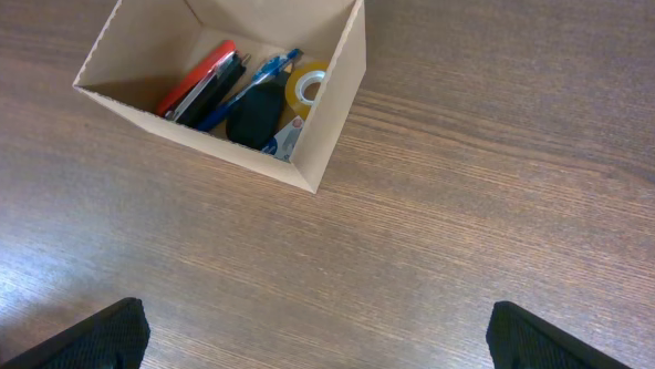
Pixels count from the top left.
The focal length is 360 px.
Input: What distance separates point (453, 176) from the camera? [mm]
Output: 323
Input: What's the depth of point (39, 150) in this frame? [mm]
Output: 383
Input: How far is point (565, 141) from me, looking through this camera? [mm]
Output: 318
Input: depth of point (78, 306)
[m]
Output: 0.341
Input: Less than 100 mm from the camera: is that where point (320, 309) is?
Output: No
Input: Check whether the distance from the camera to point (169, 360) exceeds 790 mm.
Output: No
